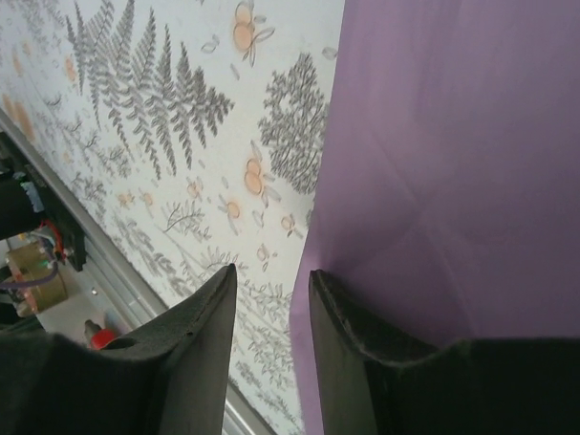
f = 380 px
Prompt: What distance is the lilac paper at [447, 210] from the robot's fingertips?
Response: 69 mm.

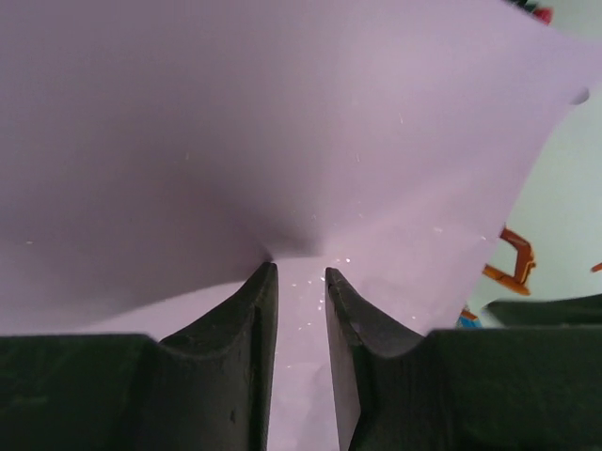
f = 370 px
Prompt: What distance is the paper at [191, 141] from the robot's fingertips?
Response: 65 mm.

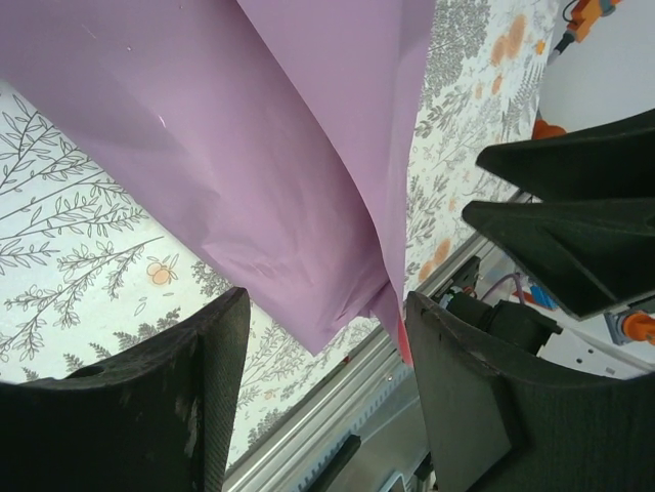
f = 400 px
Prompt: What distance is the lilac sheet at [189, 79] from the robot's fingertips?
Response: 124 mm.

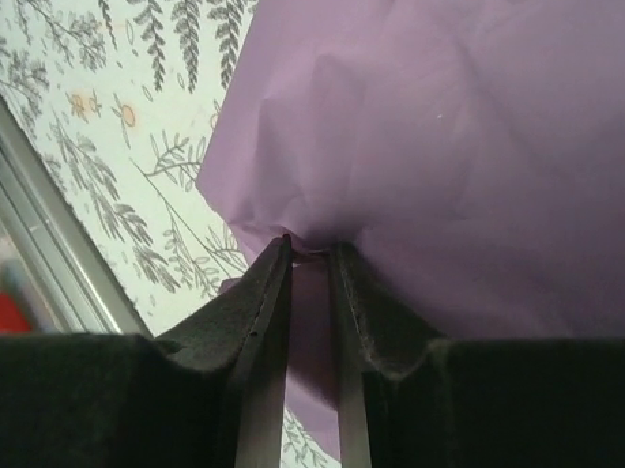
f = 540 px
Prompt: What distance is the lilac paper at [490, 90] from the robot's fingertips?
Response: 67 mm.

